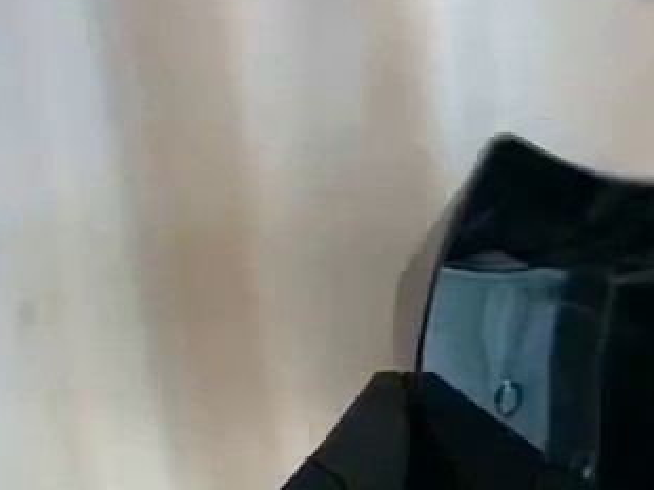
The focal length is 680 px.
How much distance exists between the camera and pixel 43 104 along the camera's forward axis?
15.7 centimetres

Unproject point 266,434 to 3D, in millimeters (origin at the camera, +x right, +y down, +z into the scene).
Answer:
(-15, 46, 164)

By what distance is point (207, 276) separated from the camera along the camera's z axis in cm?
16.1

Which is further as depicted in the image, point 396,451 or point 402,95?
point 402,95

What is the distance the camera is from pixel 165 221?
0.525 ft

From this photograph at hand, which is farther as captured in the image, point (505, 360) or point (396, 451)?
point (505, 360)

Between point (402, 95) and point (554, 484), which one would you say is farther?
point (402, 95)

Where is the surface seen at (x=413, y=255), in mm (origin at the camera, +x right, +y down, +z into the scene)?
(21, 3, 165)

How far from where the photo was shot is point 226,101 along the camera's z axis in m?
0.16

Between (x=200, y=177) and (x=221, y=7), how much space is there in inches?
1.51

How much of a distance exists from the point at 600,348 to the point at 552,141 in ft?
0.17

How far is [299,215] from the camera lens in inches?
6.39

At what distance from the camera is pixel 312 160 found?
16.2 centimetres

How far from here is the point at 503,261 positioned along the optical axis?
0.14m

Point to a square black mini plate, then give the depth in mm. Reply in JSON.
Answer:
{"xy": [636, 329], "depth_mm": 140}

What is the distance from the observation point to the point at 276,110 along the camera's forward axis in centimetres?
16.0

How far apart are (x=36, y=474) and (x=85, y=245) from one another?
0.05m
